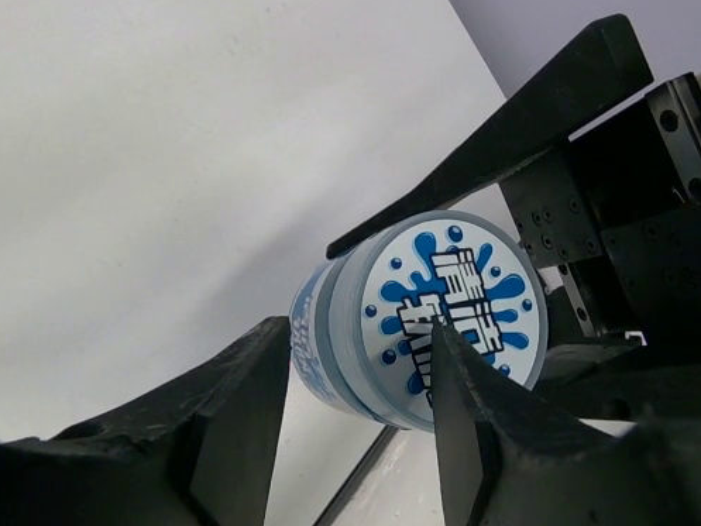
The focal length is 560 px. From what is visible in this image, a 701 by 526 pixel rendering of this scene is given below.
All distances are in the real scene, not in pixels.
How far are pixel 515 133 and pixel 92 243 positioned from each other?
299mm

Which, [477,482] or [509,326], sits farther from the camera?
[509,326]

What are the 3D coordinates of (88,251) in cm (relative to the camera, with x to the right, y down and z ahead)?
(-16.9, -0.7, 36.5)

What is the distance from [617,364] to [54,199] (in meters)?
0.34

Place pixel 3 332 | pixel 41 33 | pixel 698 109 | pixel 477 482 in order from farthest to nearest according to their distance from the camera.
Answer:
pixel 41 33
pixel 3 332
pixel 698 109
pixel 477 482

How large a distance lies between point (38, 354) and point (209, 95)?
226mm

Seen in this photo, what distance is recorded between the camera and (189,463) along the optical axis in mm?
75

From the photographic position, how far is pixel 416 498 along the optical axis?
1.546 ft

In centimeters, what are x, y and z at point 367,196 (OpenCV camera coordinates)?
(1.6, -6.1, 51.5)

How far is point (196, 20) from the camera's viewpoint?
1.465 feet

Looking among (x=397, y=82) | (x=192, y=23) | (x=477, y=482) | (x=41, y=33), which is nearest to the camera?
(x=477, y=482)

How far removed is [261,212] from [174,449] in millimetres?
385

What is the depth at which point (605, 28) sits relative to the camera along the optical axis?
134mm

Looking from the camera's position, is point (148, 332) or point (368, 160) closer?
point (148, 332)

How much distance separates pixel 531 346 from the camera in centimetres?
16.2

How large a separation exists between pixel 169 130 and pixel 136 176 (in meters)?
0.05

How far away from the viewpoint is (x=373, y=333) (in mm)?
146

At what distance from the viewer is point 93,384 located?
1.153 ft

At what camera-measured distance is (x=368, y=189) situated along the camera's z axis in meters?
0.52

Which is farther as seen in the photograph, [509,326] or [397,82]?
[397,82]

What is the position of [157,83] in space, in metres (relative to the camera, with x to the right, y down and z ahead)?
(-0.142, -0.132, 0.417)

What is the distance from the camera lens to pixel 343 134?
51.3 centimetres

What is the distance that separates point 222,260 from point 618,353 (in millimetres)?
305
